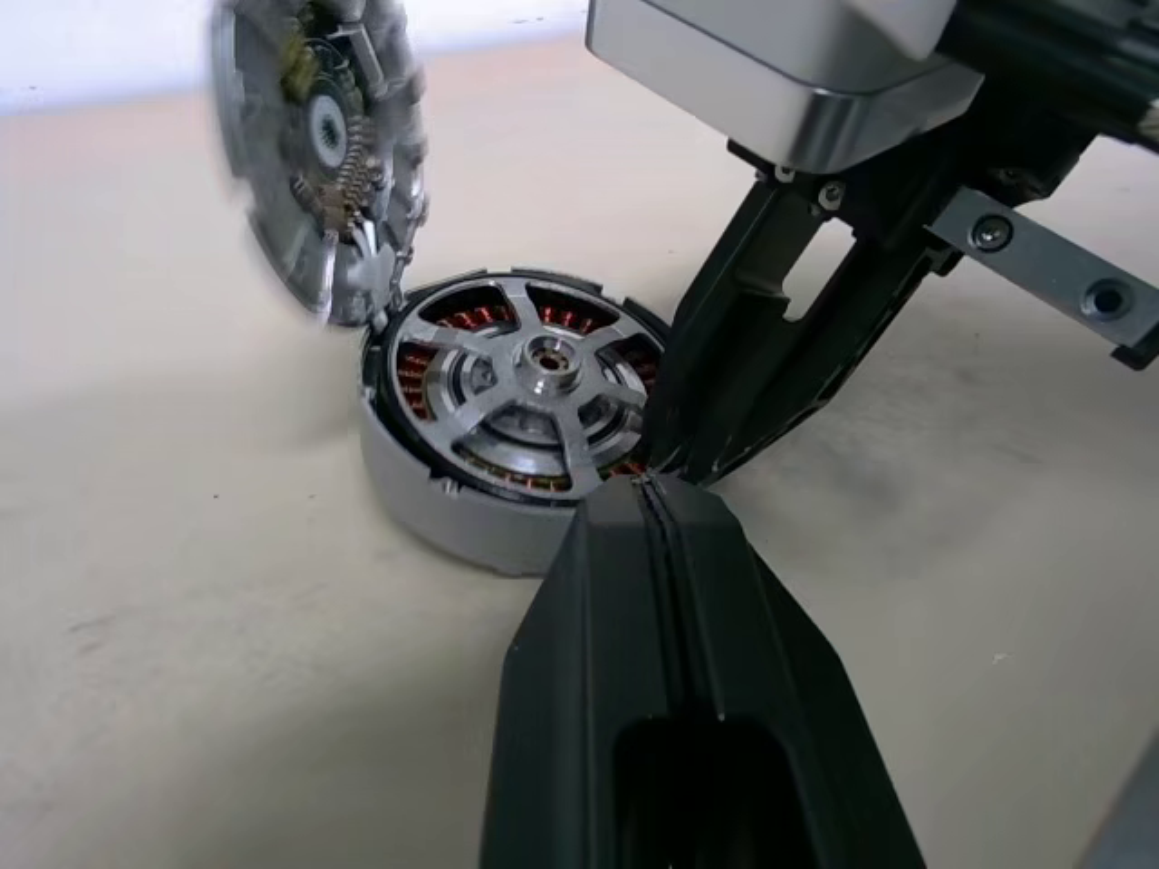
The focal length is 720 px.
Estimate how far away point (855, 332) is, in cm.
13.8
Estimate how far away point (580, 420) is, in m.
0.17
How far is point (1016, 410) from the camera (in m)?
0.21
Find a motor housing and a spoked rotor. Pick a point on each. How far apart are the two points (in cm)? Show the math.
Motor housing: at (421, 496), depth ≈ 15.9 cm
Spoked rotor: at (527, 379), depth ≈ 17.1 cm
Difference across the image ≈ 3.5 cm
Depth difference = 17.1 − 15.9 = 1.2 cm
Distance = √(difference across the image² + depth difference²) = √(3.5² + 1.2²) = 3.7 cm
